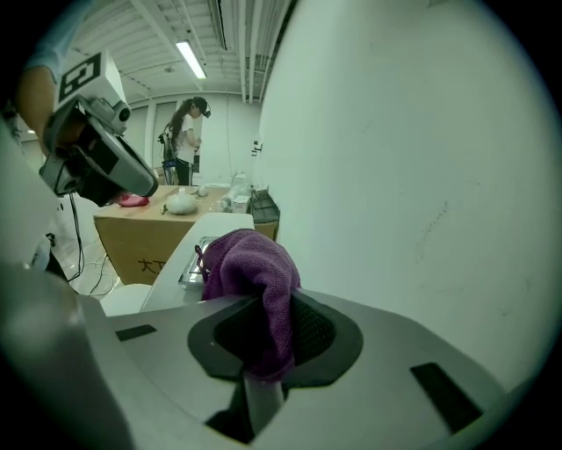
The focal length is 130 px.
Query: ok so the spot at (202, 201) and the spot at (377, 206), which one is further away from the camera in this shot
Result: The spot at (202, 201) sits farther back.
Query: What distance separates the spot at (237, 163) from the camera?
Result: It's about 137.1 inches away.
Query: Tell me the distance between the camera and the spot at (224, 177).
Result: It's roughly 139.0 inches from the lens.
